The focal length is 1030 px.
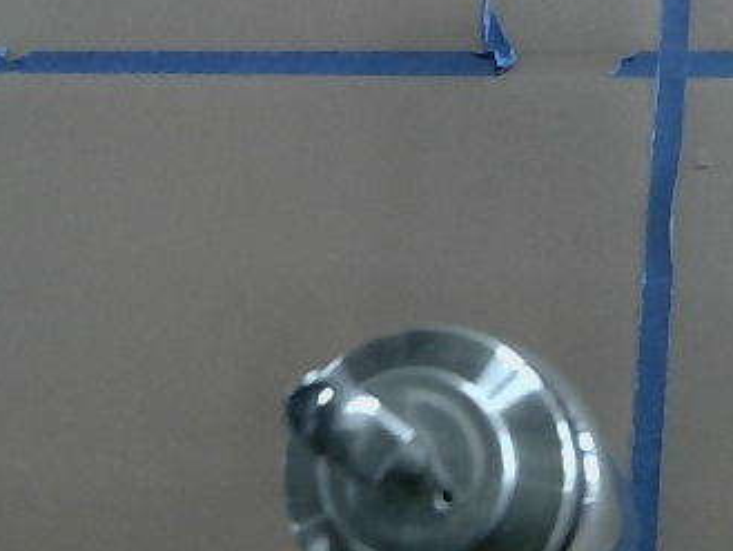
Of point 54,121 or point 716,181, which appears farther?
point 54,121

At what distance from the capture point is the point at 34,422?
0.39 m

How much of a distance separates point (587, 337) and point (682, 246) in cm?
4.4

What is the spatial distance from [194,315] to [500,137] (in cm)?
12.8

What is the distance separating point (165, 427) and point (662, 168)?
0.20m

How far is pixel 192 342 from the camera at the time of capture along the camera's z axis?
1.237 ft

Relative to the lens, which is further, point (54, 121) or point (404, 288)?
point (54, 121)

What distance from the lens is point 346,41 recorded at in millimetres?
392

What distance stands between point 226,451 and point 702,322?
0.17m

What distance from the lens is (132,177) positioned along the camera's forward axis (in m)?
0.40

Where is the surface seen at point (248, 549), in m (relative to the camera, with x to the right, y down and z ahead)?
(-0.040, 0.093, 0.352)

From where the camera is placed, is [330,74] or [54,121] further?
[54,121]

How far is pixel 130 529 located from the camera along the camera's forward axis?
36.5cm

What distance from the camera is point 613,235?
346 mm

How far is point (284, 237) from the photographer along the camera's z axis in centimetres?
37.8

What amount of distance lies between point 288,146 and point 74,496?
14.8cm

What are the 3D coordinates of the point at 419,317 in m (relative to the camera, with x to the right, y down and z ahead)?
(0.019, 0.015, 0.357)

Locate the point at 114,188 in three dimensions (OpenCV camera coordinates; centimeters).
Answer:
(-9.7, -3.3, 40.2)

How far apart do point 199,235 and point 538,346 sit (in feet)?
0.44

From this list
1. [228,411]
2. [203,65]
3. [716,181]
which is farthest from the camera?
[203,65]

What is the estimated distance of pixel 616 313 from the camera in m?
0.34

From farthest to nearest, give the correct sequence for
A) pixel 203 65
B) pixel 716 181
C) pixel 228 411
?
1. pixel 203 65
2. pixel 228 411
3. pixel 716 181

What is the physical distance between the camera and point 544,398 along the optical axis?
7.31 inches
